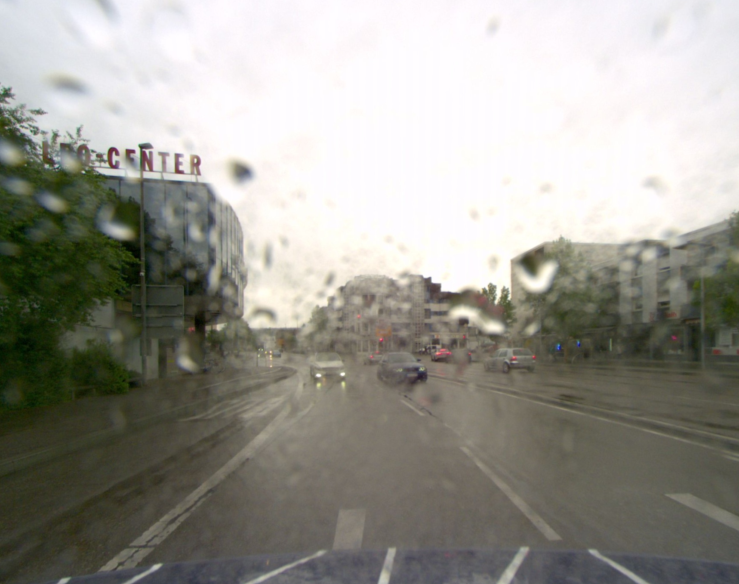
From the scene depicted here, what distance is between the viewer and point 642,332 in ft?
107

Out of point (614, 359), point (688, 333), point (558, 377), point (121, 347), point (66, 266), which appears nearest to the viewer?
point (66, 266)

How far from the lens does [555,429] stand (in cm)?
719

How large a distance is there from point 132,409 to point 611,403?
46.8ft

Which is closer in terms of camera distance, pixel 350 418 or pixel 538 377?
pixel 350 418

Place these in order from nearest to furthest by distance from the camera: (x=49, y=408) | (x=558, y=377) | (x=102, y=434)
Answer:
(x=102, y=434)
(x=49, y=408)
(x=558, y=377)

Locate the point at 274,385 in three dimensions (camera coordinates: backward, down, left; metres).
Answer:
(-19.99, 4.87, 4.81)

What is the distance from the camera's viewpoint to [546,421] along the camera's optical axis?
802 cm

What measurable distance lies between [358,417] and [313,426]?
1.31 metres

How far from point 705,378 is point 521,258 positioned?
43.0 metres

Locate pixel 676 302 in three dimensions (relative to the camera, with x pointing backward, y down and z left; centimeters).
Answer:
(-2759, 79, -2259)

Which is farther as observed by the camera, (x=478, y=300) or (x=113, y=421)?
(x=478, y=300)

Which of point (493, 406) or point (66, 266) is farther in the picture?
point (66, 266)

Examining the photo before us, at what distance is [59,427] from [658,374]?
75.4ft

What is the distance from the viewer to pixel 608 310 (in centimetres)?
3642

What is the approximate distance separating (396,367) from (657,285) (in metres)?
24.7

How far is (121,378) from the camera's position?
16.8m

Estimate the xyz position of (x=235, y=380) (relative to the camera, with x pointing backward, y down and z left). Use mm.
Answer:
(-23606, 5420, 8026)

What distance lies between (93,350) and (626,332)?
37534mm

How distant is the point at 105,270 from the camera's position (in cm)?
1238

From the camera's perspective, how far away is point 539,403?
1062cm

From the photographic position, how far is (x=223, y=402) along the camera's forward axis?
13799mm

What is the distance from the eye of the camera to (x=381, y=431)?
7.72 m
